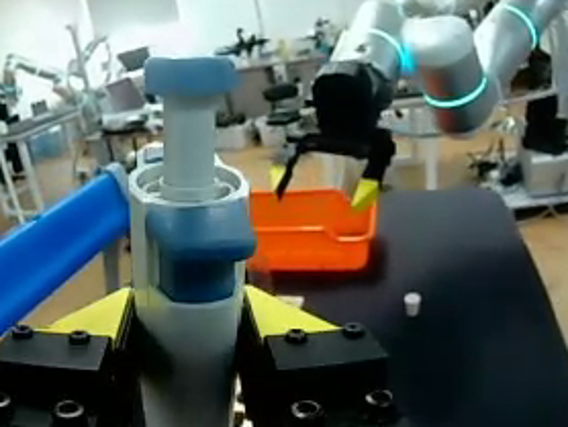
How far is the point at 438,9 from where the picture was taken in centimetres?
165.3

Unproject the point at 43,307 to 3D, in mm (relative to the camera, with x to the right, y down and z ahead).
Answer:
(-1187, 535, 1955)

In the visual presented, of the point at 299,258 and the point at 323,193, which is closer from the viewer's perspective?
the point at 299,258

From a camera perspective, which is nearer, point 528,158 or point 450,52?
point 450,52

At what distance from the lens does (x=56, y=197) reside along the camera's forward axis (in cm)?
356.7

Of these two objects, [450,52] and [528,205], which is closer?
[450,52]

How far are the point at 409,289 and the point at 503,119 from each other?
3.67 metres

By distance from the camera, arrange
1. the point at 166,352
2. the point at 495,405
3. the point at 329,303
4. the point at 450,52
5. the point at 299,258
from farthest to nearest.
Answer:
the point at 299,258
the point at 329,303
the point at 450,52
the point at 495,405
the point at 166,352

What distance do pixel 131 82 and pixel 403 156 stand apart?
2001 mm

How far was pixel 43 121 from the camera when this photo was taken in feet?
10.11

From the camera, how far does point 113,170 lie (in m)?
0.48

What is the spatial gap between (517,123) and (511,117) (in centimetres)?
127.7

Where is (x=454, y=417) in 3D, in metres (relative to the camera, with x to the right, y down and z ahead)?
(0.195, 0.227, 0.414)

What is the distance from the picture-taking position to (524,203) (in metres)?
2.07

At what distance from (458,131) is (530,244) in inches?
65.46

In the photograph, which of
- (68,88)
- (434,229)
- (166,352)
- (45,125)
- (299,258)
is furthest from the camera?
(45,125)

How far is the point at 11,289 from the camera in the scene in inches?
12.71

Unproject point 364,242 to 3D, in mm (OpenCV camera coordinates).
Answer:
(129, 48, 682)

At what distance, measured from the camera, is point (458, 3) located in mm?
1585

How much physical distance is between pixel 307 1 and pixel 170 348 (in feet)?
18.29

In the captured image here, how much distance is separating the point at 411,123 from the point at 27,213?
3154 millimetres

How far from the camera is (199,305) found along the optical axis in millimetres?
86

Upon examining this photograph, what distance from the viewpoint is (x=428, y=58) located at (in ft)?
1.76
